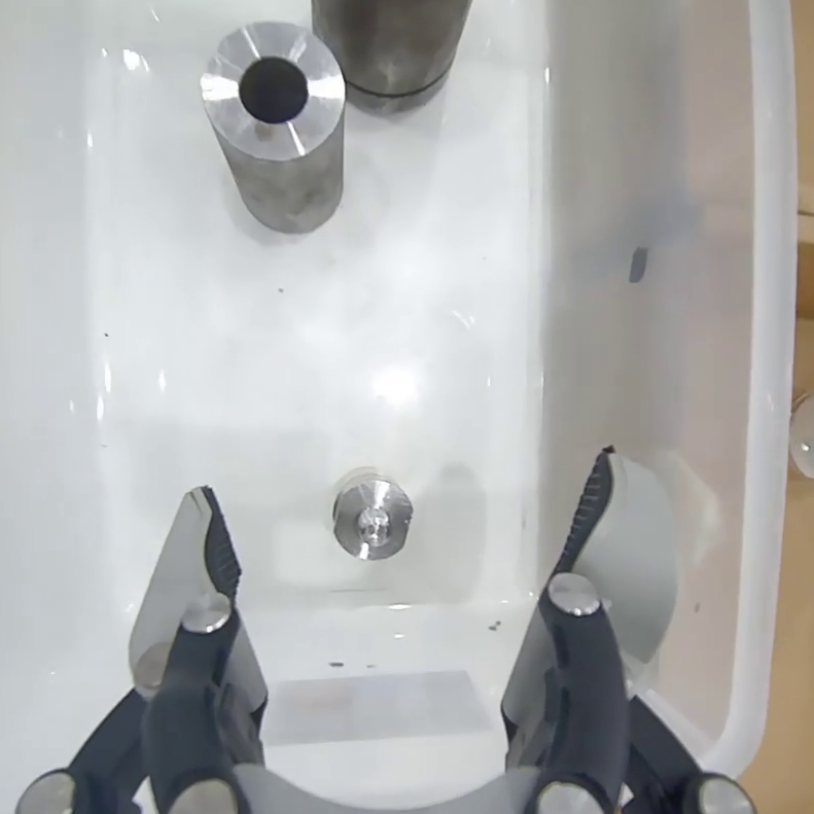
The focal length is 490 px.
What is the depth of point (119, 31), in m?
0.16
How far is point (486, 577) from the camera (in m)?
0.20
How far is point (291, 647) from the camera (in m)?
0.19
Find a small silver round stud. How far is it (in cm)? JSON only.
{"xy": [370, 519], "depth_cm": 15.4}
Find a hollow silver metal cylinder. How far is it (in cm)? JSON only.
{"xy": [270, 143], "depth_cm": 12.7}
